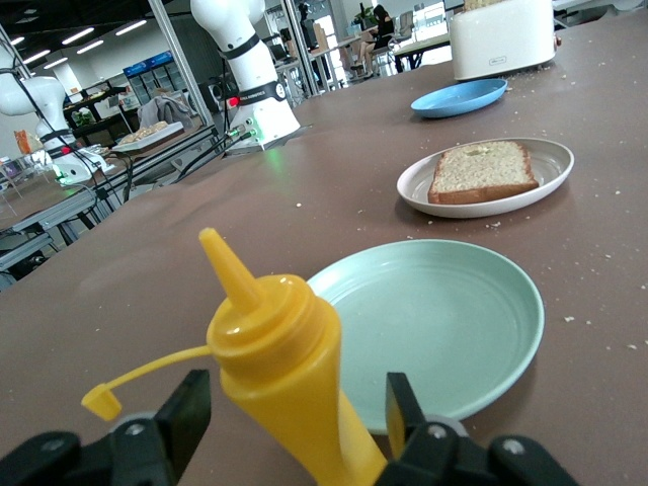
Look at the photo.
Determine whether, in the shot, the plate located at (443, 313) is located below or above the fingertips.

above

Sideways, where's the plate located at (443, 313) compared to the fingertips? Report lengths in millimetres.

104 to the right

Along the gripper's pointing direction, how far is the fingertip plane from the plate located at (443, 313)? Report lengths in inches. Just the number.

5.6

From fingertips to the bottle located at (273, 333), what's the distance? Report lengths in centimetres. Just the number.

6.1

